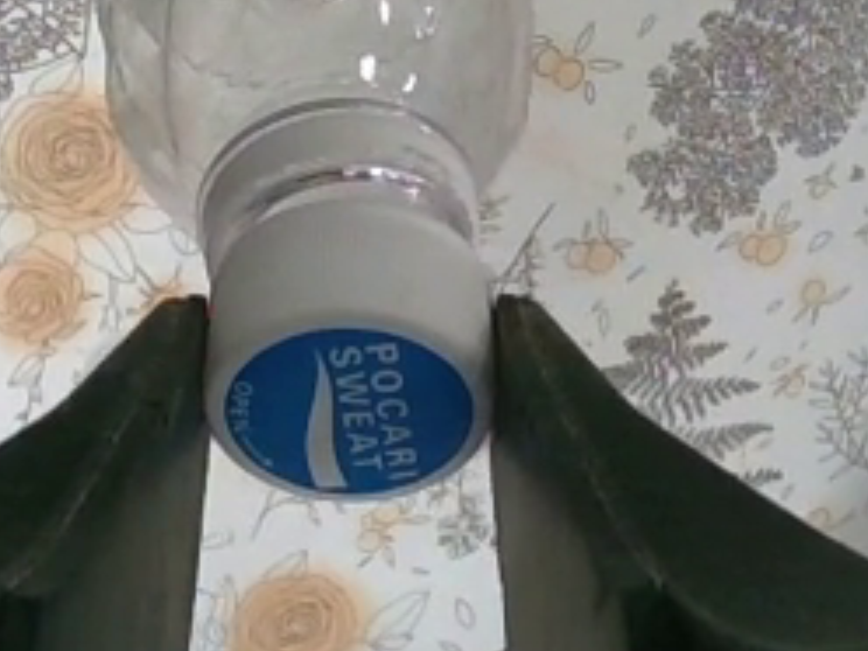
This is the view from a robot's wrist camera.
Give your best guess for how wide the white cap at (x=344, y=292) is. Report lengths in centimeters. 2.8 cm.
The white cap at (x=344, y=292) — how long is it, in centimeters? 4.1 cm.
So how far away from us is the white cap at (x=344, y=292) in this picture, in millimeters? 130 mm.
